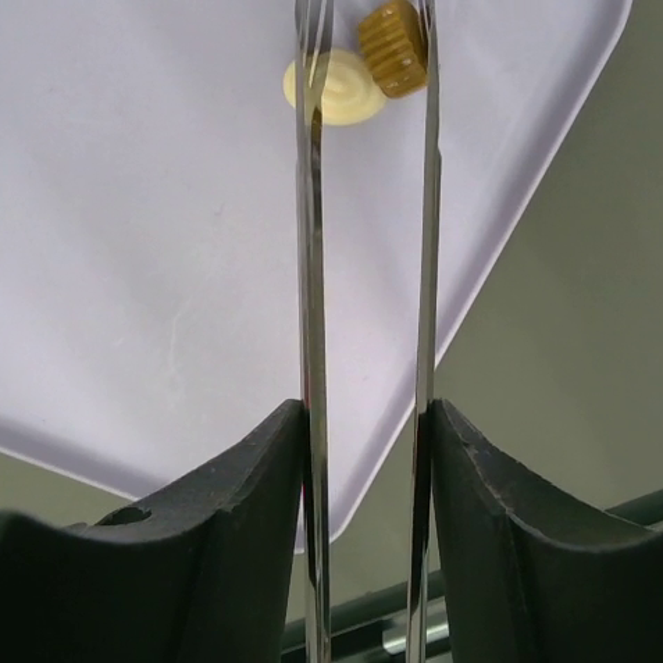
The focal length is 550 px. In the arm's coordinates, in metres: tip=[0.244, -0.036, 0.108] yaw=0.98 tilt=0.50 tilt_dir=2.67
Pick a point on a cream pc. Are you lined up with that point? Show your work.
Cream pc: at (338, 92)
Where the gripper would land: (384, 302)
Offset right in the picture ≈ -0.017 m
Offset up in the picture ≈ 0.083 m
Picture right, in the arm's axes = (cos(yaw), sin(yaw)) = (cos(0.98), sin(0.98)) = (0.557, 0.830)
Picture up, in the arm's axes = (-sin(yaw), cos(yaw)) = (-0.830, 0.557)
Move = offset right × picture right + offset up × picture up = -0.017 × (0.557, 0.830) + 0.083 × (-0.830, 0.557) = (-0.078, 0.032) m
Goal = tip + move = (0.244, -0.036) + (-0.078, 0.032) = (0.166, -0.004) m
Distance to move = √((-0.078)² + 0.032²) = 0.084 m
Lined up (within 0.02 m)? 0.084 ≥ 0.02, so no
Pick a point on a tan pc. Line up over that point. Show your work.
Tan pc: at (392, 46)
Where the gripper would land: (384, 302)
Offset right in the picture ≈ 0.003 m
Offset up in the picture ≈ 0.097 m
Picture right, in the arm's axes = (cos(yaw), sin(yaw)) = (cos(0.98), sin(0.98)) = (0.557, 0.830)
Picture up, in the arm's axes = (-sin(yaw), cos(yaw)) = (-0.830, 0.557)
Move = offset right × picture right + offset up × picture up = 0.003 × (0.557, 0.830) + 0.097 × (-0.830, 0.557) = (-0.079, 0.057) m
Goal = tip + move = (0.244, -0.036) + (-0.079, 0.057) = (0.165, 0.021) m
Distance to move = √((-0.079)² + 0.057²) = 0.097 m
Lined up to begin with (within 0.02 m)? 0.097 ≥ 0.02, so no
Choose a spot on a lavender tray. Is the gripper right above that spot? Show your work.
Lavender tray: at (146, 246)
Where the gripper would land: (384, 302)
Offset right in the picture ≈ -0.102 m
Offset up in the picture ≈ 0.023 m
Picture right, in the arm's axes = (cos(yaw), sin(yaw)) = (cos(0.98), sin(0.98)) = (0.557, 0.830)
Picture up, in the arm's axes = (-sin(yaw), cos(yaw)) = (-0.830, 0.557)
Move = offset right × picture right + offset up × picture up = -0.102 × (0.557, 0.830) + 0.023 × (-0.830, 0.557) = (-0.076, -0.072) m
Goal = tip + move = (0.244, -0.036) + (-0.076, -0.072) = (0.168, -0.108) m
Distance to move = √((-0.076)² + (-0.072)²) = 0.105 m
Lined up (within 0.02 m)? 0.105 ≥ 0.02, so no
